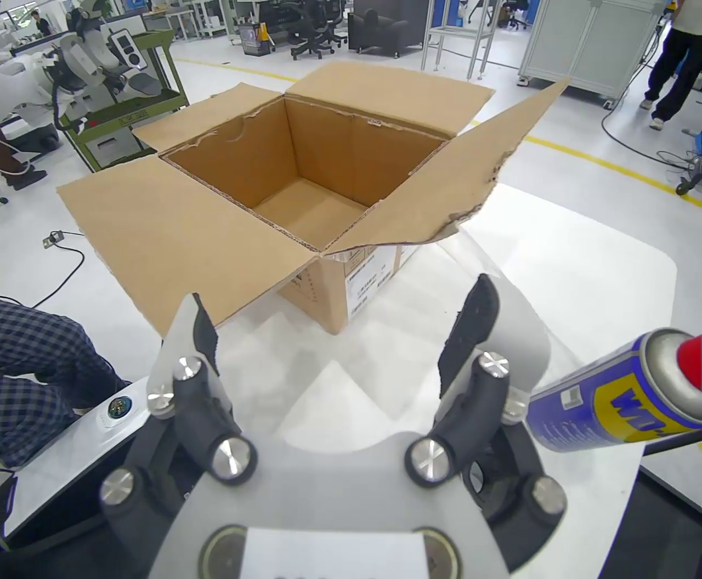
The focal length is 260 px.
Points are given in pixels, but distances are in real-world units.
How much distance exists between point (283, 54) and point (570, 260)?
17.020ft

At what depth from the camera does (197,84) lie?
3239 mm

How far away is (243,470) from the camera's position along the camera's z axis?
53mm

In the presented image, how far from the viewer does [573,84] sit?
2316 millimetres

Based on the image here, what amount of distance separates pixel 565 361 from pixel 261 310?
15.48 inches

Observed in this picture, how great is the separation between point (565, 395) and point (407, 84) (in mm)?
422

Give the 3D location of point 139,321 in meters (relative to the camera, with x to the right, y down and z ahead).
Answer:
(-0.846, 0.173, 1.100)

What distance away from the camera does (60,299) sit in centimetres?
119.3

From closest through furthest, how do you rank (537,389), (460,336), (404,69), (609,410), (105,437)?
(460,336) → (609,410) → (537,389) → (404,69) → (105,437)

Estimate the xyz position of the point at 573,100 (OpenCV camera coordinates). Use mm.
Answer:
(2347, -1790, 2327)

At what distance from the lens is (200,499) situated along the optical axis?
5.0 cm

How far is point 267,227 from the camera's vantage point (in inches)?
9.17

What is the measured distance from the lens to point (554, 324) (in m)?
0.320

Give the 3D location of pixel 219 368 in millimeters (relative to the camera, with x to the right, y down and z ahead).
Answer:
(-151, 112, 332)

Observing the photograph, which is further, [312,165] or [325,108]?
[312,165]

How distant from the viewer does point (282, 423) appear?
0.288m

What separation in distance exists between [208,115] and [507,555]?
538mm

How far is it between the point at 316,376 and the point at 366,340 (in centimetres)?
7.5

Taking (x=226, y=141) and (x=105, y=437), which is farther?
(x=105, y=437)

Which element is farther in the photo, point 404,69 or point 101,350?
point 101,350

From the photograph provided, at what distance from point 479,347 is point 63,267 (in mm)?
1959

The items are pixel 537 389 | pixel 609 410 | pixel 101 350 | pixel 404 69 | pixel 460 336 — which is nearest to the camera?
pixel 460 336

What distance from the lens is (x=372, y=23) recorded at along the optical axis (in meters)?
3.375
